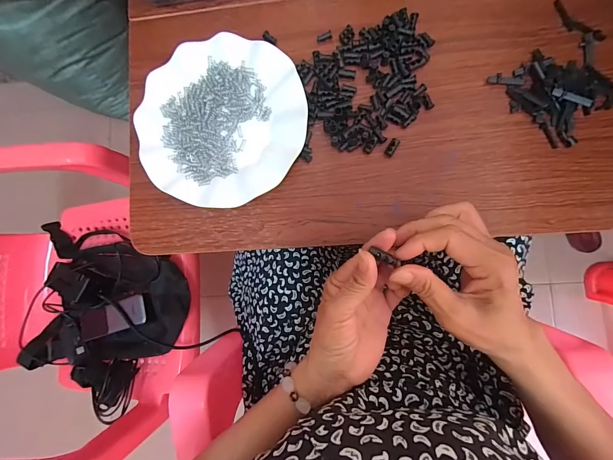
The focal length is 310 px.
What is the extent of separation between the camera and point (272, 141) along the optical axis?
34.9cm

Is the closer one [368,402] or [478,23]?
[368,402]

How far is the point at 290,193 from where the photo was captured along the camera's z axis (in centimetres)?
35.1

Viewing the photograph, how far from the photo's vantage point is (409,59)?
1.113 feet

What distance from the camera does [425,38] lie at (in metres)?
0.340

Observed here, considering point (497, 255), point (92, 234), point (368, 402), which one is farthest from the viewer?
point (92, 234)

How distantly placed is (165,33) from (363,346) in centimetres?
42.1

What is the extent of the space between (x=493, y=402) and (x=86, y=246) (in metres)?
0.707

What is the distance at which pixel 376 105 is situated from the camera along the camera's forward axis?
1.119 ft

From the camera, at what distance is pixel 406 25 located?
1.124ft

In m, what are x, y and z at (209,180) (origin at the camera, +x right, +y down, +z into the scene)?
(-0.107, -0.055, 0.346)

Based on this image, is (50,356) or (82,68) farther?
(82,68)

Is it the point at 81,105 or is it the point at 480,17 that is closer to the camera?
the point at 480,17

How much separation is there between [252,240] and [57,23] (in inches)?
31.06

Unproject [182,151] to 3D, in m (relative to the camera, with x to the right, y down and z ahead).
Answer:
(-0.139, -0.088, 0.350)

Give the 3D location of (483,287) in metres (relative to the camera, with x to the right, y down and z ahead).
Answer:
(0.129, 0.042, 0.231)

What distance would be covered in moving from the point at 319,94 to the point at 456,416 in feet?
1.053

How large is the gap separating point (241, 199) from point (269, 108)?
0.109 meters

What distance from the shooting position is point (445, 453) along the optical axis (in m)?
0.189

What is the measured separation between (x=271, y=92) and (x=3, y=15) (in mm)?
791

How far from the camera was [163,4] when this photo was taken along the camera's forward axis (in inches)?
15.12

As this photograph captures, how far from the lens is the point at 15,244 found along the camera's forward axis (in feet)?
1.889

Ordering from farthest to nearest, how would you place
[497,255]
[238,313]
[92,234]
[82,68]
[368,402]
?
[82,68], [92,234], [238,313], [368,402], [497,255]
